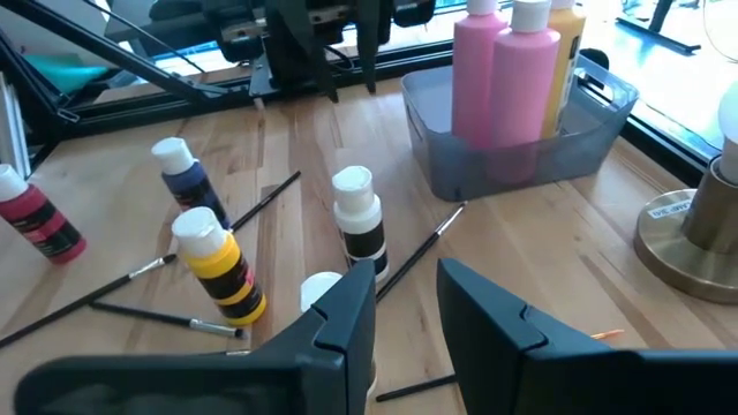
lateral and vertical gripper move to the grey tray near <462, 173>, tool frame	6.7 cm to the right / 3.4 cm down
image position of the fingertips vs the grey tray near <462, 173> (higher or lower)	lower
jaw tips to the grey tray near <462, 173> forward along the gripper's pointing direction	23.4 cm
